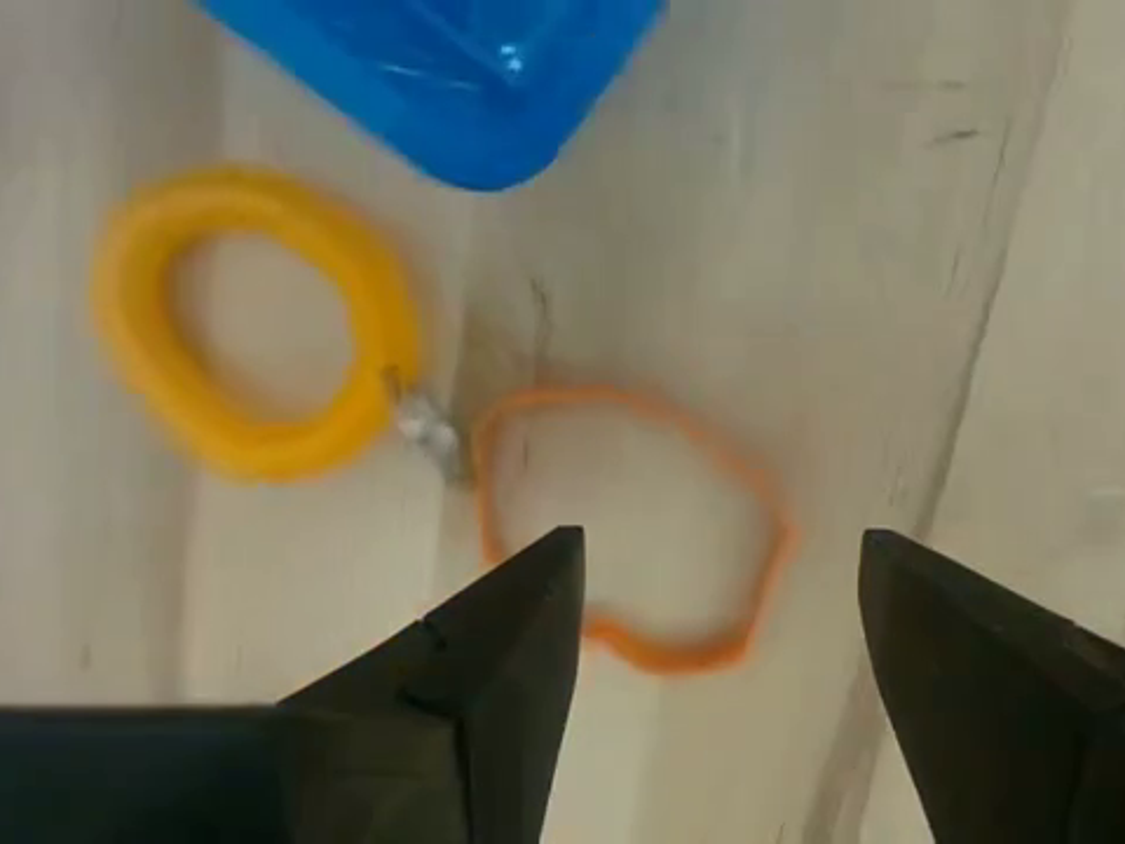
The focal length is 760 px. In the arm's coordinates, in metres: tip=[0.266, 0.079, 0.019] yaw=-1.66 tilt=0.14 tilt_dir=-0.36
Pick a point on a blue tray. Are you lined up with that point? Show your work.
Blue tray: pixel (401, 55)
Where the gripper would land: (715, 484)
Gap right in the picture ≈ -0.035 m
Gap up in the picture ≈ 0.060 m
Picture right, in the arm's axes = (cos(yaw), sin(yaw)) = (cos(-1.66), sin(-1.66)) = (-0.089, -0.996)
Picture up, in the arm's axes = (-sin(yaw), cos(yaw)) = (0.996, -0.089)
Move = gap right · picture right + gap up · picture up = -0.035 · (-0.089, -0.996) + 0.060 · (0.996, -0.089) = (0.063, 0.030) m
New position = tip + move = (0.266, 0.079) + (0.063, 0.030) = (0.329, 0.109) m
Distance to move = √(0.063² + 0.030²) = 0.070 m
Lined up (within 0.02 m)? 0.070 ≥ 0.02, so no
